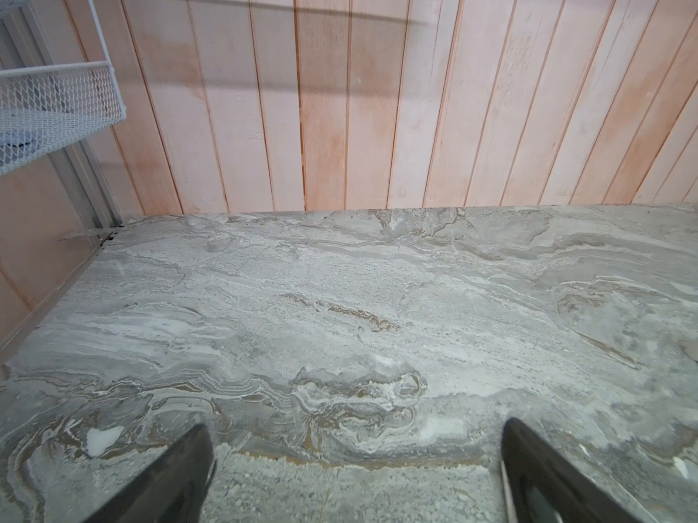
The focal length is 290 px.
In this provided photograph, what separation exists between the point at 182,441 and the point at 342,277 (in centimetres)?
25.6

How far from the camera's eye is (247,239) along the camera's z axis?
38.8 centimetres

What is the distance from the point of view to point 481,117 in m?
0.450

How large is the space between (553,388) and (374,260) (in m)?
0.210

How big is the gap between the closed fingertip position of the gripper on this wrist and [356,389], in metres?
0.141

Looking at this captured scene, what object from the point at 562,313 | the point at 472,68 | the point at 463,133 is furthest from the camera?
the point at 463,133

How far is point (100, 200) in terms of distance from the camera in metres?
0.417

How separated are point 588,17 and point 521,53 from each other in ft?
0.309

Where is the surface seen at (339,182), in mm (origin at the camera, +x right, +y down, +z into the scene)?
(-16, -116, 471)

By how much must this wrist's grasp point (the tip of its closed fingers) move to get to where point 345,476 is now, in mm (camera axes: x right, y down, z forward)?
(-3, 73, 88)

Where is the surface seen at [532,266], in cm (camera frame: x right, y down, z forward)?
(23.2, 0.6, 36.5)

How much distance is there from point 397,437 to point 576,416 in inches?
5.48

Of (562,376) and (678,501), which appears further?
(562,376)

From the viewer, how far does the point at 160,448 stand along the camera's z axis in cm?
19.0

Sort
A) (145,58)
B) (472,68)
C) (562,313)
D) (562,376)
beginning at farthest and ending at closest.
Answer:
(472,68)
(145,58)
(562,313)
(562,376)

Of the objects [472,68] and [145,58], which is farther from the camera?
[472,68]

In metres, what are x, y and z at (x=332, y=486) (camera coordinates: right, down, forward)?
(-0.010, 0.129, 0.176)

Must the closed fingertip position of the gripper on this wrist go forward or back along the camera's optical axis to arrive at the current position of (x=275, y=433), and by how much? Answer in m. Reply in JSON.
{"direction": "forward", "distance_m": 0.107}

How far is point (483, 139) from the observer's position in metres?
0.467

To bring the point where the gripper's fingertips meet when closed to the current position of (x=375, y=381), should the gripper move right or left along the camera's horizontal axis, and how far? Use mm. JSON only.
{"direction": "right", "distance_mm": 20}

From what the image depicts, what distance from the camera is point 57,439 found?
19.3 cm

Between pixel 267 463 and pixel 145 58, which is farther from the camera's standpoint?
pixel 145 58

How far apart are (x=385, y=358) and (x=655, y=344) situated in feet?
0.868

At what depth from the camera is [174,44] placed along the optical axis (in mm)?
362

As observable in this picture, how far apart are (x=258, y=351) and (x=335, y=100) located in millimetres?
329

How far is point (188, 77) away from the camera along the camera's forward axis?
0.379m

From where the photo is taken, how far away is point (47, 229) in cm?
36.5
